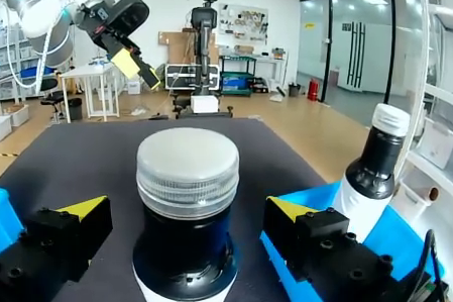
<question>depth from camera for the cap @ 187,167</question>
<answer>7 centimeters</answer>
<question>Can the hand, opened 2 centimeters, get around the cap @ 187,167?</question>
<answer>No</answer>
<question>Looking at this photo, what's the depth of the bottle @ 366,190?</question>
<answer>14 centimeters</answer>
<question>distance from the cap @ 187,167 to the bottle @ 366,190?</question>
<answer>18 centimeters</answer>
